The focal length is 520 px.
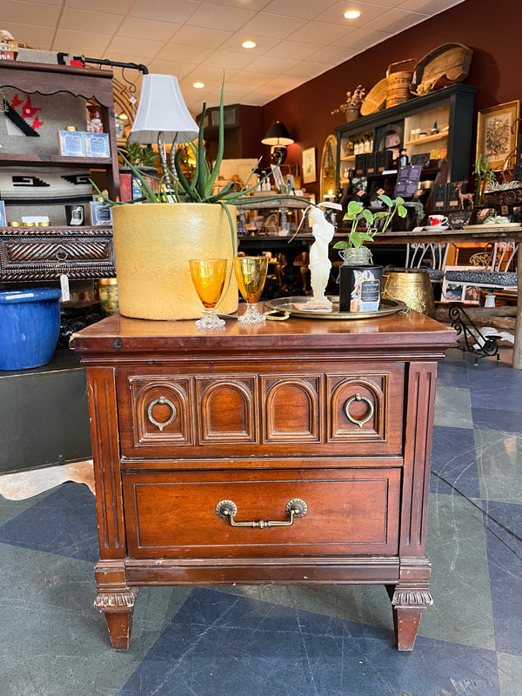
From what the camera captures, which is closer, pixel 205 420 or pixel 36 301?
pixel 205 420

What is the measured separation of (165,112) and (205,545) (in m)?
2.10

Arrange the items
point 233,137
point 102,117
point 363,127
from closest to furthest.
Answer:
point 102,117 → point 363,127 → point 233,137

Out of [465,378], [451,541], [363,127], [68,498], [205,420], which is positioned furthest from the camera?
[363,127]

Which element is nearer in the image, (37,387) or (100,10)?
(37,387)

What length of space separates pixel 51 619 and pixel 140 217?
3.09 feet

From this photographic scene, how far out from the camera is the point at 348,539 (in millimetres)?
1062

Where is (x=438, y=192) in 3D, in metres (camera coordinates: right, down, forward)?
(1.60, -1.40, 4.66)

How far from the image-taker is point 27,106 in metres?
2.53

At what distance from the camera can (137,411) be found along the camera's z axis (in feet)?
3.29

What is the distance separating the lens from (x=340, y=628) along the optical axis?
3.82ft

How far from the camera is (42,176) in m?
2.60

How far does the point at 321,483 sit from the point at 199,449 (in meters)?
0.25

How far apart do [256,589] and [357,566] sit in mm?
367

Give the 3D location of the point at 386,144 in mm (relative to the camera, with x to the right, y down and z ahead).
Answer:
(1493, -2412, 6133)

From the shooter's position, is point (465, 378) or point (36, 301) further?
point (465, 378)

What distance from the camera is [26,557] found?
4.74 feet

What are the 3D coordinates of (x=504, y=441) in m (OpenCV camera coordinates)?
(1.03, 0.40, 2.19)

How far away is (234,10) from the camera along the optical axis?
205 inches

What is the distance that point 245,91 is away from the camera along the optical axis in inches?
326

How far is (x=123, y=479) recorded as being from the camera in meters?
1.04

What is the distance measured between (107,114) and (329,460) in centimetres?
218

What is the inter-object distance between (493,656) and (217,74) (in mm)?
7751
